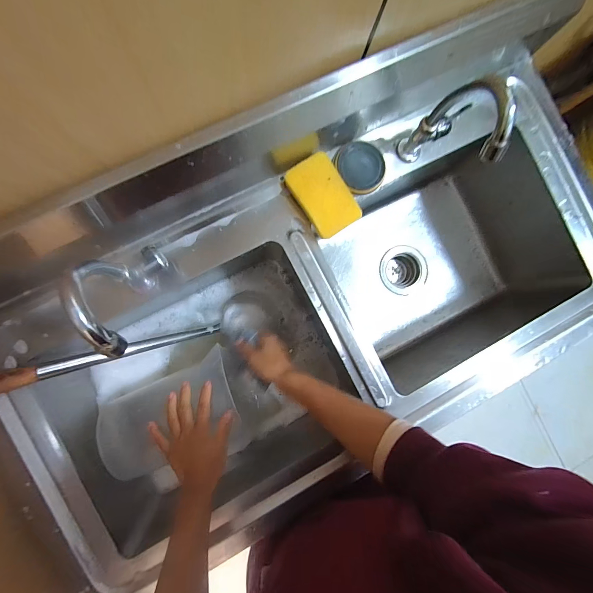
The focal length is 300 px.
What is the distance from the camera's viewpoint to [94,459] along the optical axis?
1.498ft

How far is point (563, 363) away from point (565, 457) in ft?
1.348

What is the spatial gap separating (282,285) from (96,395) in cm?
38.7

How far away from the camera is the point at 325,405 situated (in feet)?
1.291

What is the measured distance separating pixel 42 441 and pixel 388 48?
67.2 cm

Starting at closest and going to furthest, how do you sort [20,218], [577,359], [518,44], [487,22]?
[20,218]
[487,22]
[518,44]
[577,359]

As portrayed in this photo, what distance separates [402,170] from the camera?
492 millimetres

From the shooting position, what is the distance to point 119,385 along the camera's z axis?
0.558 meters

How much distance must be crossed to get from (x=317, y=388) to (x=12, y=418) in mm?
412

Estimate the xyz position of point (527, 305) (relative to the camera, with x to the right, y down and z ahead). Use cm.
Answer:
(49.2, 1.9, 64.0)

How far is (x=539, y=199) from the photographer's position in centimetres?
58.0

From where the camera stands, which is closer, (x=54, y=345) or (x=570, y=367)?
(x=54, y=345)

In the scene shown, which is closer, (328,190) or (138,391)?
(328,190)

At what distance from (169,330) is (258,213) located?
0.298 m

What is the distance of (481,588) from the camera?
152 millimetres

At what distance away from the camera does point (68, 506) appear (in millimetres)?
408

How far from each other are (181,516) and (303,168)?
0.503m

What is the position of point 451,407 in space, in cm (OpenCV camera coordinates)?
(24.5, 17.5, 47.6)

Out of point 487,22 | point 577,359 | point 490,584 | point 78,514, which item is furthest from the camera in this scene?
point 577,359

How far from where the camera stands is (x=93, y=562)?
400 mm

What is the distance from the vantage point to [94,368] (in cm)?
54.1

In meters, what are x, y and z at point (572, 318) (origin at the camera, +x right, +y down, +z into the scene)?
(0.452, 0.036, 0.493)

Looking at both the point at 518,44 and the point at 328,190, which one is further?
the point at 518,44
